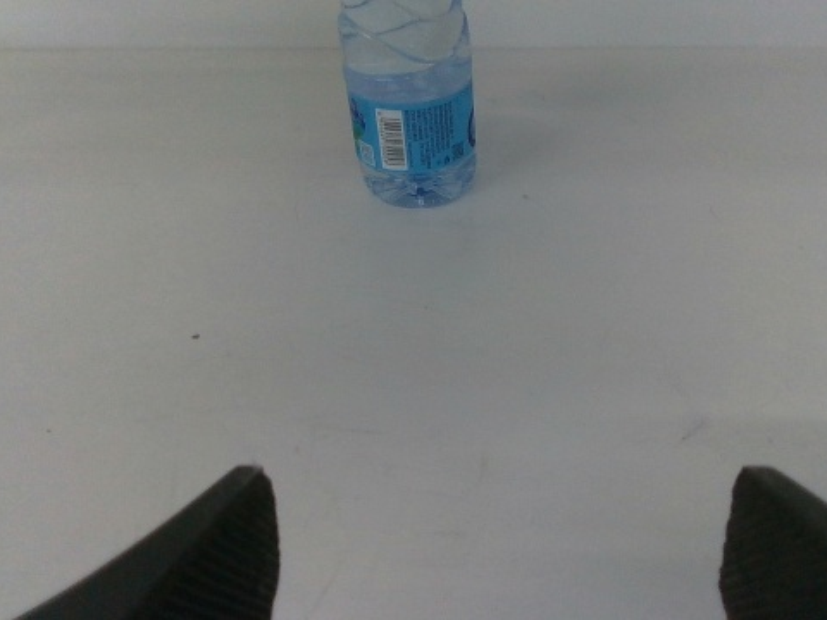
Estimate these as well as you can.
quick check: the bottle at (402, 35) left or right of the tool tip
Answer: left
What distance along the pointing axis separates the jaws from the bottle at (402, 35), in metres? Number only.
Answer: 0.288
